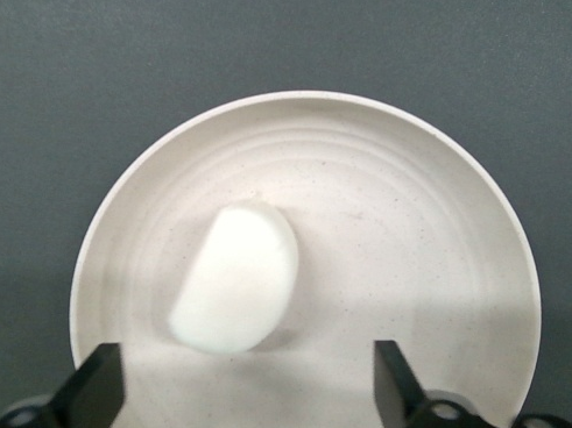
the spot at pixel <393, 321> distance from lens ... 21.3cm
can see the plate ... yes
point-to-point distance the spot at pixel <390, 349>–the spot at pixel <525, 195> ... 11.3cm
